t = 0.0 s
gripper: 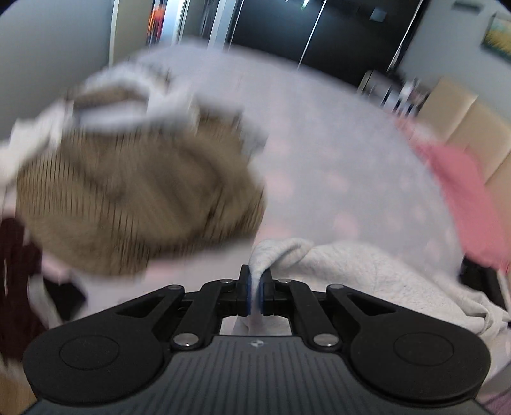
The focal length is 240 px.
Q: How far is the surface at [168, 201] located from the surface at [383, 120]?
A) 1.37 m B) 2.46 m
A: A
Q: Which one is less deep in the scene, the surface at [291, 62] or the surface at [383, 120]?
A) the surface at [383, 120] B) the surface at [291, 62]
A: A
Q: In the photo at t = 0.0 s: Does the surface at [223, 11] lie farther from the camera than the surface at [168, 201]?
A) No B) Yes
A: B
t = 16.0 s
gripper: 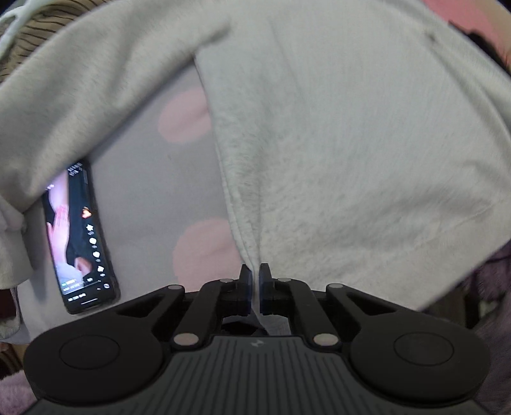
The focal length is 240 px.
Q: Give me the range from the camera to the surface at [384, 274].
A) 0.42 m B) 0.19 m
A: B
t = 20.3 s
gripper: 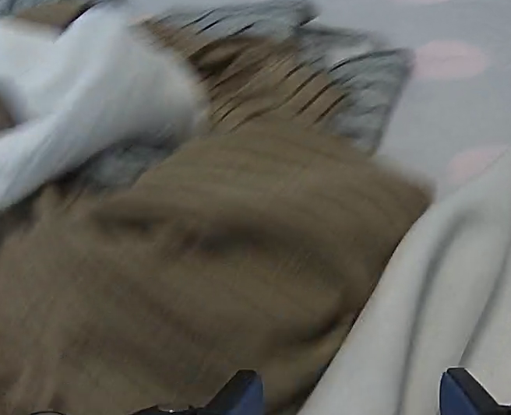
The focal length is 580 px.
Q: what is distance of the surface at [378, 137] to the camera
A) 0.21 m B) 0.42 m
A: B
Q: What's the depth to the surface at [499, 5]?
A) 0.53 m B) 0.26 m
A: A
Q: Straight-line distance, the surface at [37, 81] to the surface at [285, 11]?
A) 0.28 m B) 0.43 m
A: A
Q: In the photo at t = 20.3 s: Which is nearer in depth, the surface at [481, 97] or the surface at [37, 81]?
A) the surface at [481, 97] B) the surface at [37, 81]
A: B
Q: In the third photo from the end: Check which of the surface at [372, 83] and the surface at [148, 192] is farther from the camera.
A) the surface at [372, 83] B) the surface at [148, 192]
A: A
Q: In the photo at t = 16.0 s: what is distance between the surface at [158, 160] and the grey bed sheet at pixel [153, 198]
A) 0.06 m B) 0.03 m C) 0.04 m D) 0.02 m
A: C
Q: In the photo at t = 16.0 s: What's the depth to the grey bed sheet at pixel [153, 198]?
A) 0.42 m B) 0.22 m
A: B
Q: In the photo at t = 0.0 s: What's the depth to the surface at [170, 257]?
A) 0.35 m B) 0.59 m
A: A
